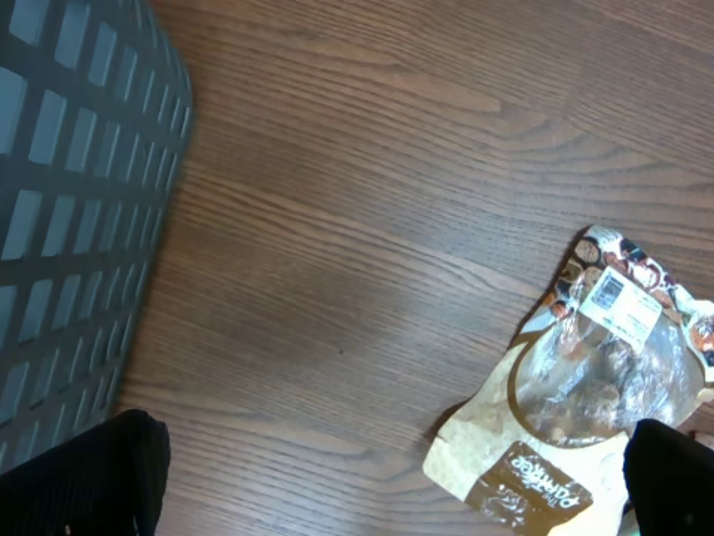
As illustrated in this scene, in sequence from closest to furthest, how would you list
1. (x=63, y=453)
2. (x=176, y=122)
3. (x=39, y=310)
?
(x=63, y=453) → (x=39, y=310) → (x=176, y=122)

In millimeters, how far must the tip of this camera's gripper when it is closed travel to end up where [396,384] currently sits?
284

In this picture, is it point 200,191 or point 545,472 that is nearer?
point 545,472

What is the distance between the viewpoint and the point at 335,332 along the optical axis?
37.2 cm

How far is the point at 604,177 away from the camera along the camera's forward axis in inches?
14.12

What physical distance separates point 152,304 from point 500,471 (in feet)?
0.937

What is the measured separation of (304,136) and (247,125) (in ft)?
0.139

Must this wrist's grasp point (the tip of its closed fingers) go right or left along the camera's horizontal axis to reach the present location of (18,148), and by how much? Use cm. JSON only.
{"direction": "left", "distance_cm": 12.4}

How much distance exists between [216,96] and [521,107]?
0.229 meters

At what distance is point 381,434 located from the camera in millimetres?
375

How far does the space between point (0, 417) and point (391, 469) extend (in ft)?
0.847

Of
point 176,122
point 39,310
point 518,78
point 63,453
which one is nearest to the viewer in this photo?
point 63,453

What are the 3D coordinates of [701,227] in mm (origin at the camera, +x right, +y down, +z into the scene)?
(271, -32, 358)

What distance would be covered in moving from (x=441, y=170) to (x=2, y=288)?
274 millimetres

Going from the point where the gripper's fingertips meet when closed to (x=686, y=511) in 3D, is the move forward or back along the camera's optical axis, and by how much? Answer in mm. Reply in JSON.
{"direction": "back", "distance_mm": 21}

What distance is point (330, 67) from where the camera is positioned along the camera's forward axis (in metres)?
0.362

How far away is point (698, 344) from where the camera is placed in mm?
330

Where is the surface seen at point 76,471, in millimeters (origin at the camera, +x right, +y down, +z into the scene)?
(-42, 31, 75)

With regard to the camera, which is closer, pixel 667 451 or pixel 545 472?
pixel 667 451

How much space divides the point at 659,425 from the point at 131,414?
0.098m

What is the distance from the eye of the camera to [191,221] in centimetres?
37.1

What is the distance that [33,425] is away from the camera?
0.808ft

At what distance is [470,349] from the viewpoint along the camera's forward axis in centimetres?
36.9

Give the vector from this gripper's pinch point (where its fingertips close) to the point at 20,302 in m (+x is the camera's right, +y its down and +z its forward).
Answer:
(-0.143, -0.020, 0.111)

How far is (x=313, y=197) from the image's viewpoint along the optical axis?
0.367 m

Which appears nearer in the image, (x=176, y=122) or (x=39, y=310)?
(x=39, y=310)

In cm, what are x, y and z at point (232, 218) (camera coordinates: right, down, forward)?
(-9.2, -3.7, 37.0)
